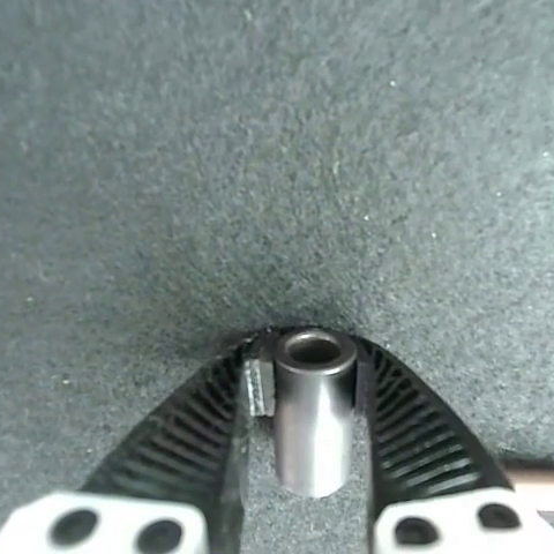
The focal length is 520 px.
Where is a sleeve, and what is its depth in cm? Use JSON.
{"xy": [314, 428], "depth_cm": 11.8}
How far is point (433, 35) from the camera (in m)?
0.110
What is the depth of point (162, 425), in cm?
9.8
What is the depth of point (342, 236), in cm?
12.6
